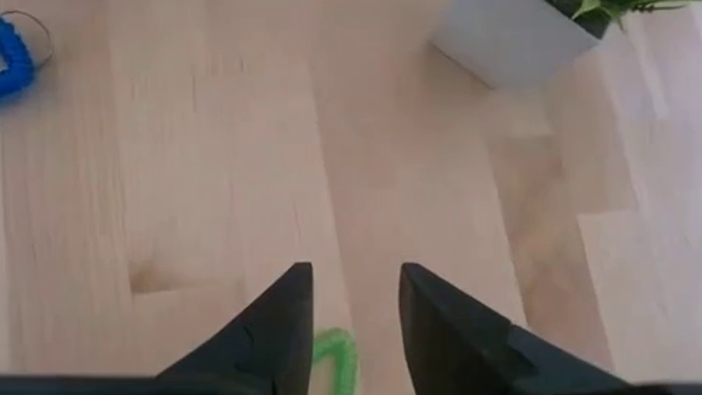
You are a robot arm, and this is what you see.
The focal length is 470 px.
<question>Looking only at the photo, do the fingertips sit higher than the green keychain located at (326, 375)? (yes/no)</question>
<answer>yes</answer>
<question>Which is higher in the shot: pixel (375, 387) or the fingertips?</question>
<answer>the fingertips</answer>
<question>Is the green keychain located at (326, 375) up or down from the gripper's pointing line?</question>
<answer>down</answer>
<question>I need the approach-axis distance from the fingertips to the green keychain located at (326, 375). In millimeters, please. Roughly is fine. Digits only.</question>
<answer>73</answer>
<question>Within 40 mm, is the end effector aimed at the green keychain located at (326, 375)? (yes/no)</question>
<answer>no</answer>
